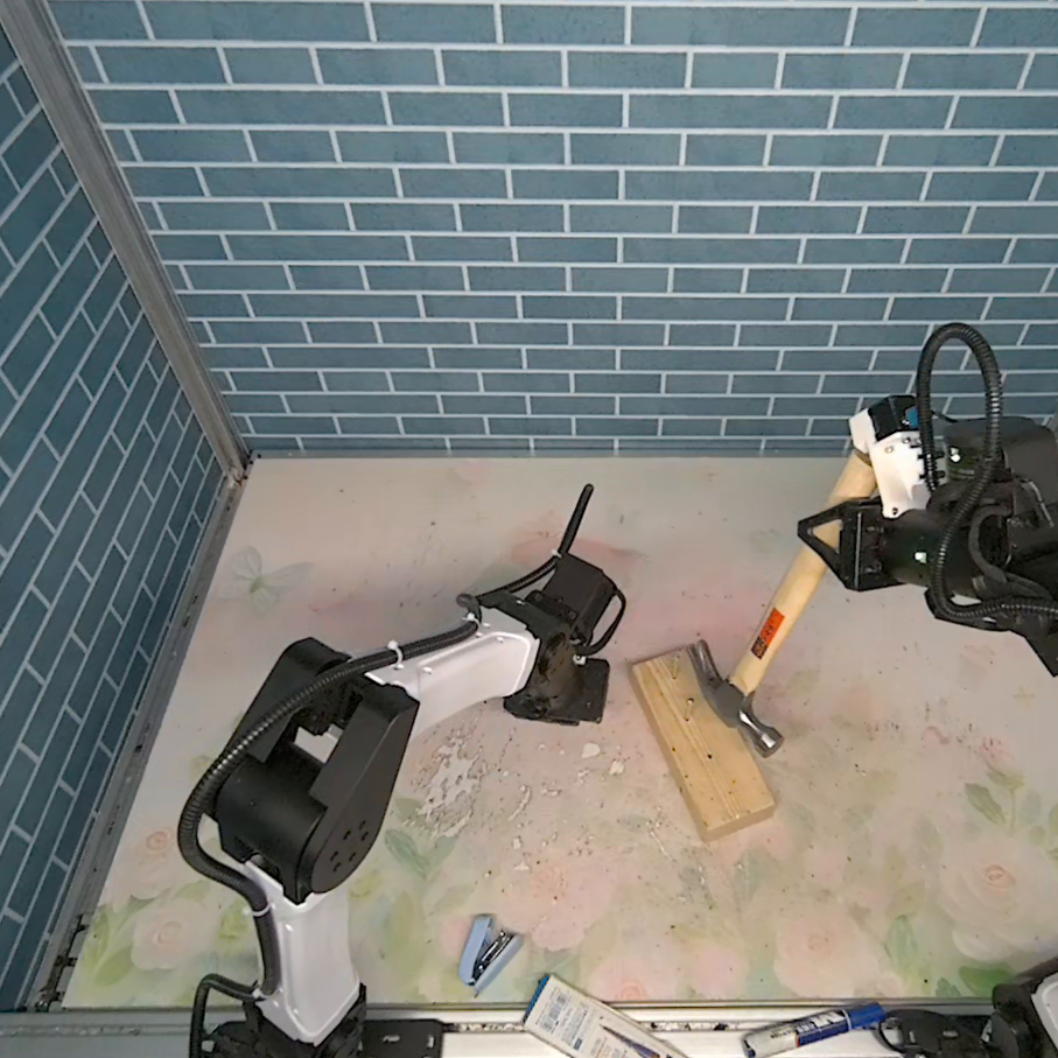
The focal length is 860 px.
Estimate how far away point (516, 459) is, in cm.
126.5
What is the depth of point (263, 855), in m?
0.505
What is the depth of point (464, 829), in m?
0.892
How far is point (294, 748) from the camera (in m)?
0.554
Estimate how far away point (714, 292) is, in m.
1.061
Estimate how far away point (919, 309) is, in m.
1.080
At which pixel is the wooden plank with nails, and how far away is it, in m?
(716, 764), 0.898 m
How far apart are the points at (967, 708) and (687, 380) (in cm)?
54.4
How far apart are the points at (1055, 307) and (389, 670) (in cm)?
96.0
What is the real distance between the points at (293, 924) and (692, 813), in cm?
45.0
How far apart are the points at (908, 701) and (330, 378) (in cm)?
85.2
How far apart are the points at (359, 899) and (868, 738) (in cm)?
56.4
